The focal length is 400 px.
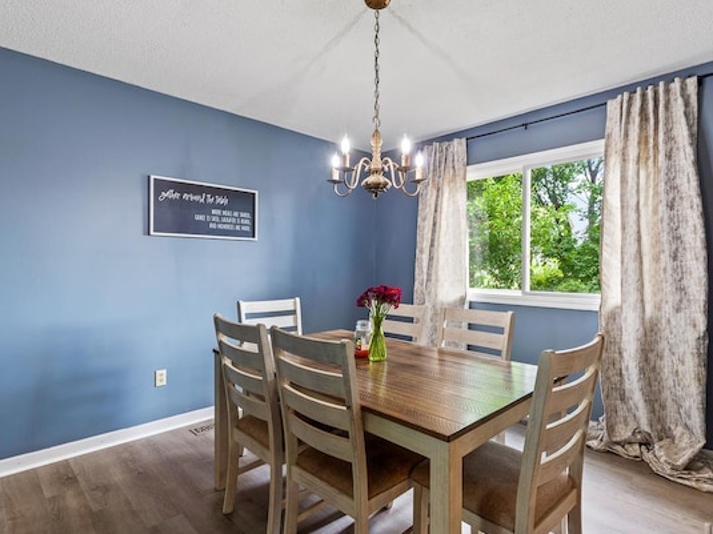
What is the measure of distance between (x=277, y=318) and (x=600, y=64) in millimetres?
2646

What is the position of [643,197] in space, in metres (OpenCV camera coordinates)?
(1.86, -0.45, 2.52)

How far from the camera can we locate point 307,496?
2.16 m

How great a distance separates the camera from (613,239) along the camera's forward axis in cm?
268

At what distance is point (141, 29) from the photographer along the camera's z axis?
7.10 feet

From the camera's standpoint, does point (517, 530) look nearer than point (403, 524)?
Yes

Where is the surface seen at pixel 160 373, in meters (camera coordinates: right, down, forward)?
(-1.43, 0.78, 2.97)

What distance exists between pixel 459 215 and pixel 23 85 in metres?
3.17

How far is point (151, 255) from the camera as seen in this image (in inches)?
116

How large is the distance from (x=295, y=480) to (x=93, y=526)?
112 cm

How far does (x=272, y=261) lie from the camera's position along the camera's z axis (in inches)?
142

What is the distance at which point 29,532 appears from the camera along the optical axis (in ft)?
6.16

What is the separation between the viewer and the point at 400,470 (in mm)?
1485

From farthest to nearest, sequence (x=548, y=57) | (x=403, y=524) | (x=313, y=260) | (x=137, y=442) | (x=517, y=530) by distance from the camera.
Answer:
(x=313, y=260) > (x=137, y=442) > (x=548, y=57) > (x=403, y=524) > (x=517, y=530)

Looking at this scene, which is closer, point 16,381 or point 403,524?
point 403,524

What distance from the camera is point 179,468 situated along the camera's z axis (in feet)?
7.97

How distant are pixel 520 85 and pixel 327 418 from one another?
2.53m

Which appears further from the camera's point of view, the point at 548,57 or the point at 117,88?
the point at 117,88

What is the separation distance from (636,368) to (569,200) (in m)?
1.31

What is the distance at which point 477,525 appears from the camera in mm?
1279

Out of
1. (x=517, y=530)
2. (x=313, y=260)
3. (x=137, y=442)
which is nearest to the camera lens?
(x=517, y=530)

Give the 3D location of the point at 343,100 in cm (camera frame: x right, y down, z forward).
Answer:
(-10, -126, 302)

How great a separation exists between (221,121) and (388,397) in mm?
2742
